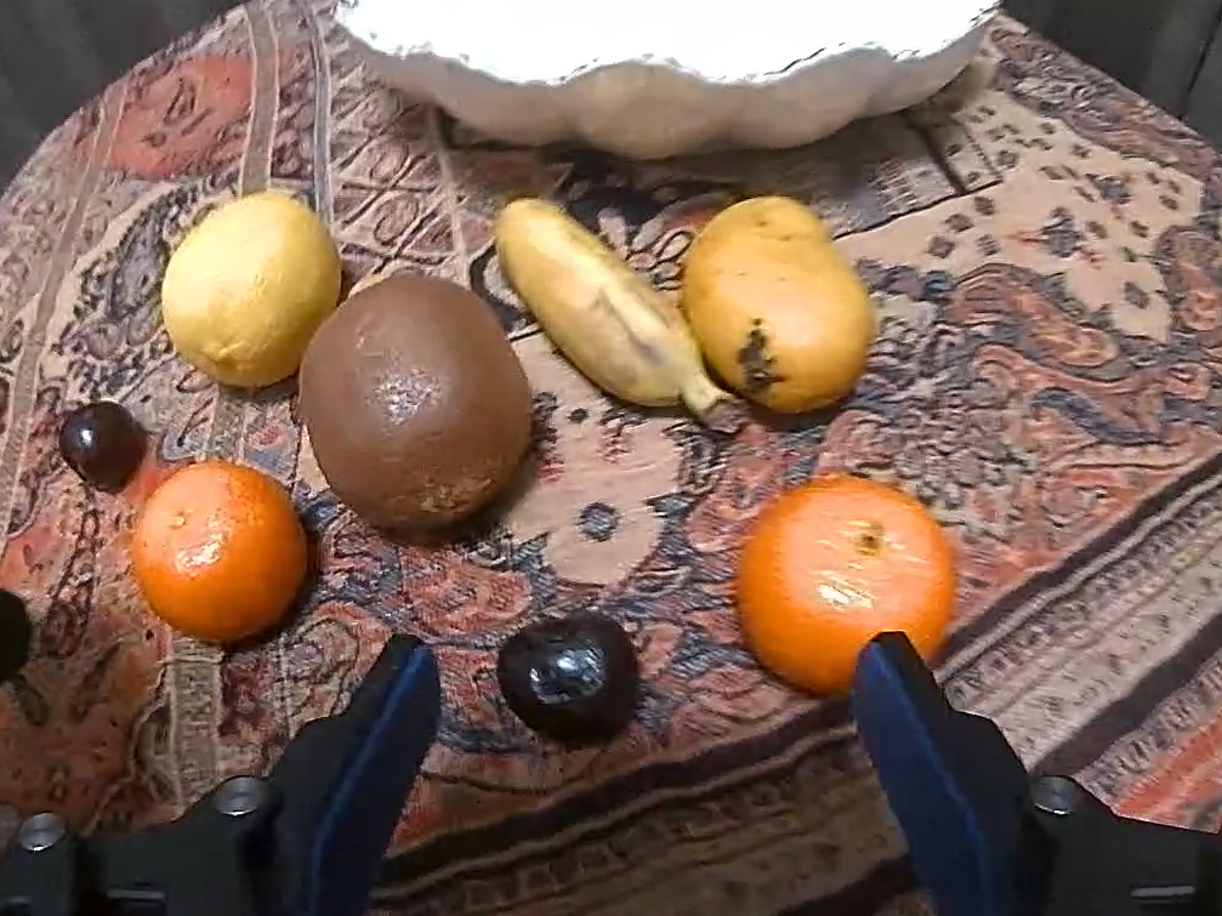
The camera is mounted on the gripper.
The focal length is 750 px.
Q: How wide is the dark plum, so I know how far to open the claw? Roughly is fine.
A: 1 inch
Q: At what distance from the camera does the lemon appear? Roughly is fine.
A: 7 inches
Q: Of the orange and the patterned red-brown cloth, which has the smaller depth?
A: the orange
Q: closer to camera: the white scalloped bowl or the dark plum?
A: the dark plum
